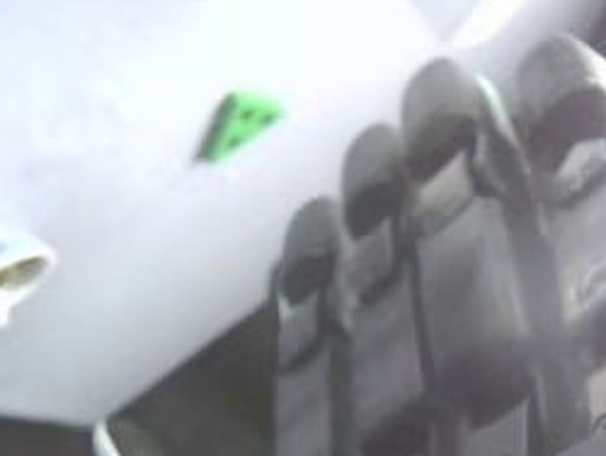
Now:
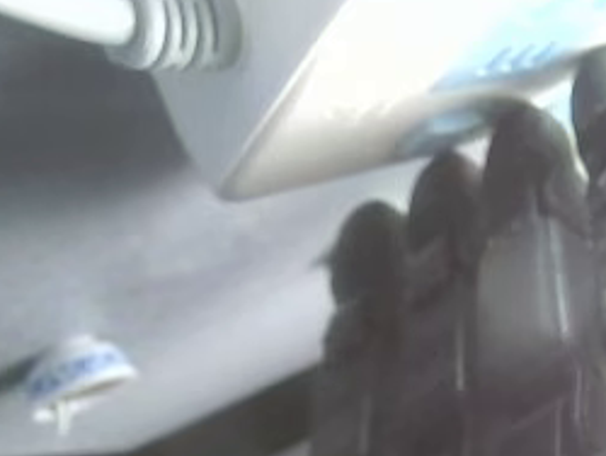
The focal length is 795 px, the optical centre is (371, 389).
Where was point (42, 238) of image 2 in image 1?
out of view
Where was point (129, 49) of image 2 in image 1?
out of view
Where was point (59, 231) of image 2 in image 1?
out of view
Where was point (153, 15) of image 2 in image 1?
out of view
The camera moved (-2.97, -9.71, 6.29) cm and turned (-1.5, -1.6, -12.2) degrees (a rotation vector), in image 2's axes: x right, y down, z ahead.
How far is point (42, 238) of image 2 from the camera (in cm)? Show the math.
Same point in image 1: out of view, so can't triangulate
Depth by eye ≈ 20.7 cm
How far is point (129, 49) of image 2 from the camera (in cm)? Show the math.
Same point in image 1: out of view, so can't triangulate
Depth by eye ≈ 11.1 cm
